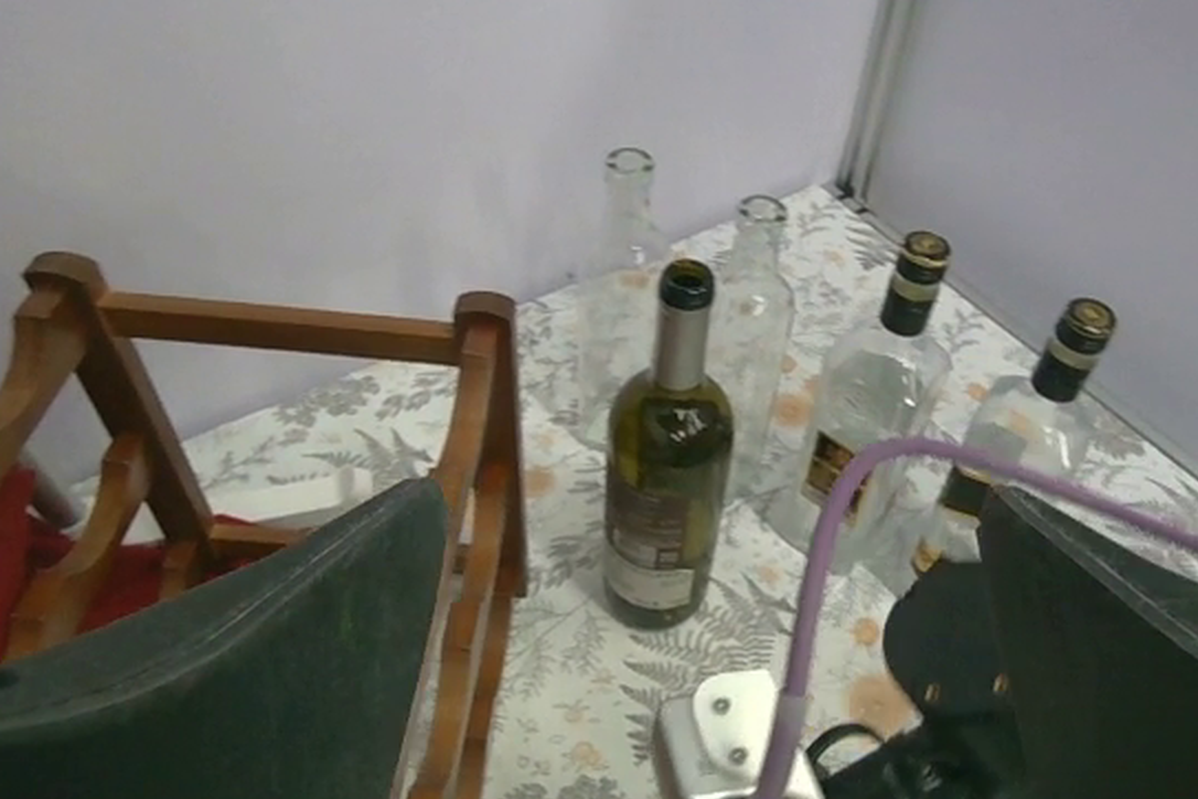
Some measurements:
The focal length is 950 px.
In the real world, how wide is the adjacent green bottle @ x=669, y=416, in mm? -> Roughly 68 millimeters.
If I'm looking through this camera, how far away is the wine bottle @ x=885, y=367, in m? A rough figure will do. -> Roughly 0.56 meters.
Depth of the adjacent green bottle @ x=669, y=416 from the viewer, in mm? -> Roughly 517 millimeters.
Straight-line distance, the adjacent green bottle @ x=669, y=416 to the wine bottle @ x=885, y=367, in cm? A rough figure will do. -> Roughly 14 centimeters.
